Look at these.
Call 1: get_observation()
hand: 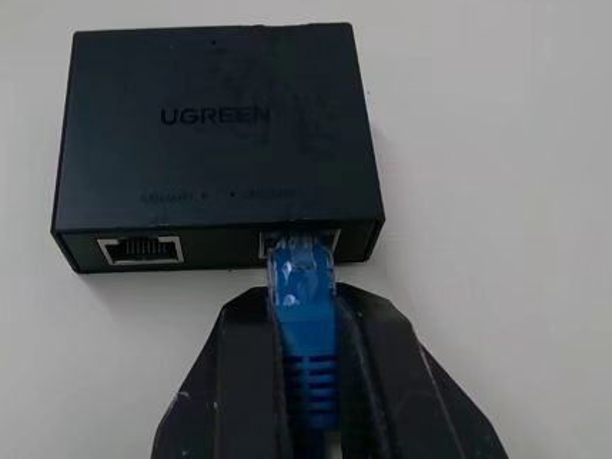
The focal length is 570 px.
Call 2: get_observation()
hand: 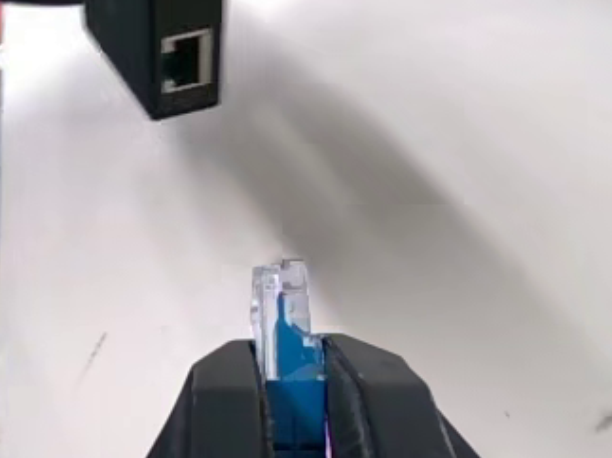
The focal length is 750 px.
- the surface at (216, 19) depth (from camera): 18.3cm
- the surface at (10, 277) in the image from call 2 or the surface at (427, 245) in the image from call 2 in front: the surface at (427, 245) in the image from call 2
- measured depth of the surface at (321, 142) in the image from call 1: 10.5cm
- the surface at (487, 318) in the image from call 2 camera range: 19.3cm
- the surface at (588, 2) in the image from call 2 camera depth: 25.7cm
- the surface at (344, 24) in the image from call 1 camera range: 11.8cm
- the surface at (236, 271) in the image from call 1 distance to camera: 11.3cm
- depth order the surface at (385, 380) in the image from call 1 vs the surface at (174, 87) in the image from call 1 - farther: the surface at (174, 87) in the image from call 1
